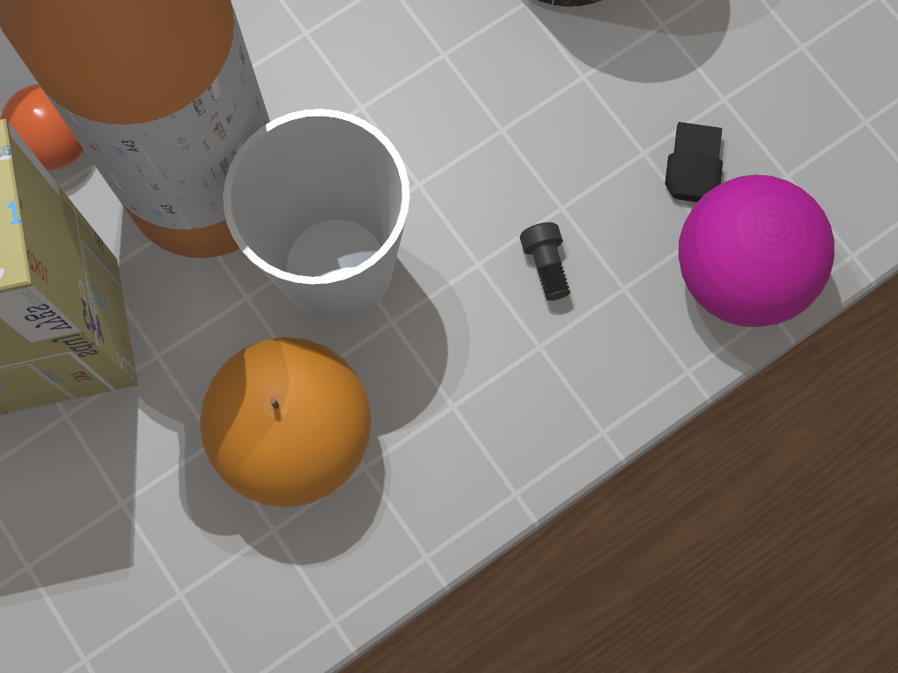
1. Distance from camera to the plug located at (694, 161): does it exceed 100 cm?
No
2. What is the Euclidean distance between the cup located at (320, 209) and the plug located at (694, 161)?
17.5 cm
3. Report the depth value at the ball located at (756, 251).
53.6 cm
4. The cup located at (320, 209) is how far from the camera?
59.3 cm
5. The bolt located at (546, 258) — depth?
58.8 cm
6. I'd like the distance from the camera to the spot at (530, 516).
57.3 cm
